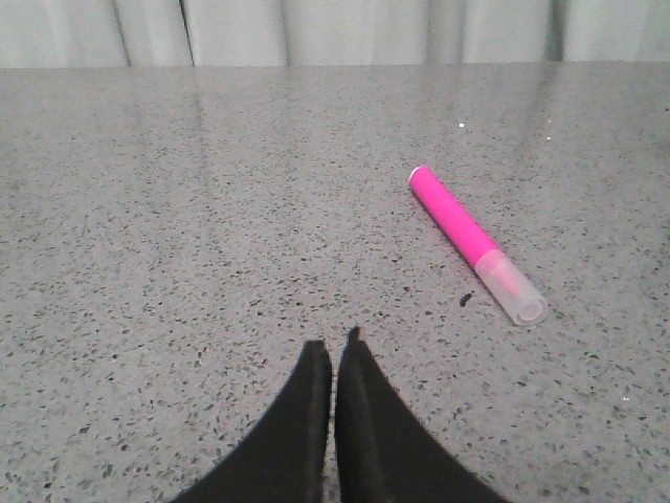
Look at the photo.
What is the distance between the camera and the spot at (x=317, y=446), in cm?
~7 cm.

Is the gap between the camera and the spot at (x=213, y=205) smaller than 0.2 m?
No.

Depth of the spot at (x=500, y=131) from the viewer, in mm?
~406 mm.

